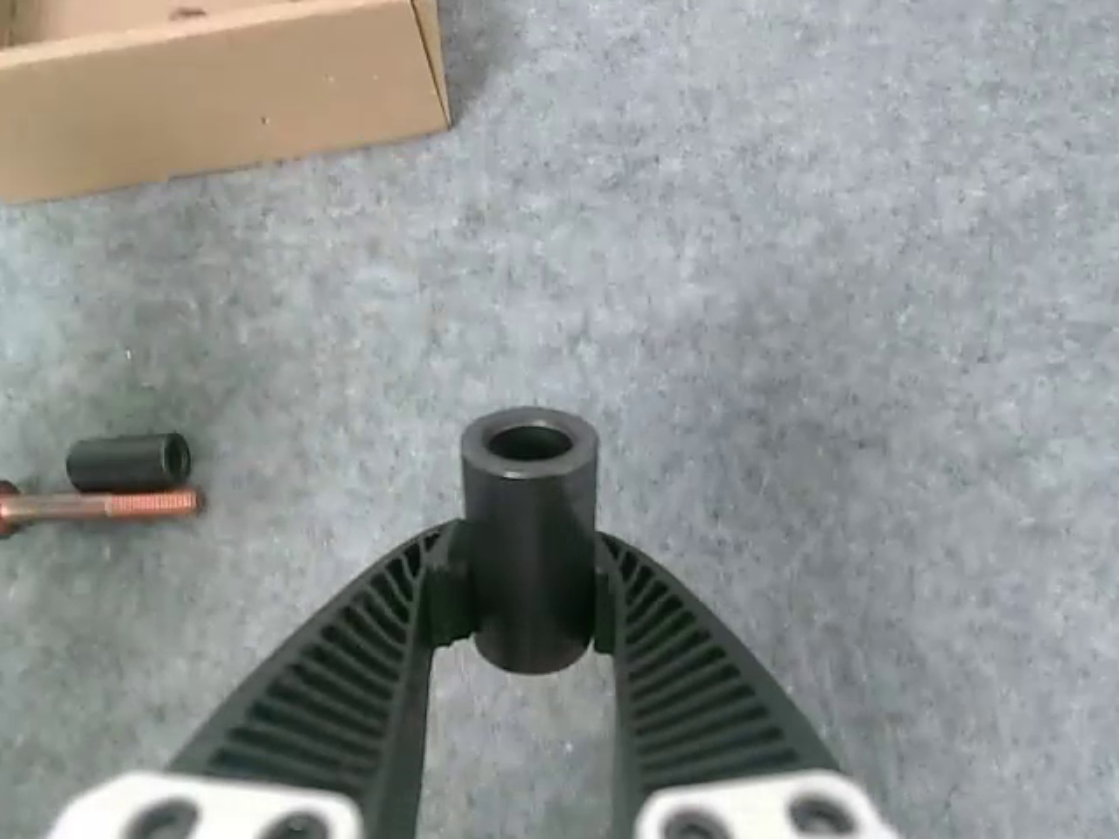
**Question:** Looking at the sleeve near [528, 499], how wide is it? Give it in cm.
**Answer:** 1.8 cm

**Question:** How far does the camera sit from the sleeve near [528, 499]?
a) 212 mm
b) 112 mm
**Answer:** b)

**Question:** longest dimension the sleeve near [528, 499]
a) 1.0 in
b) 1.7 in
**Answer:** b)

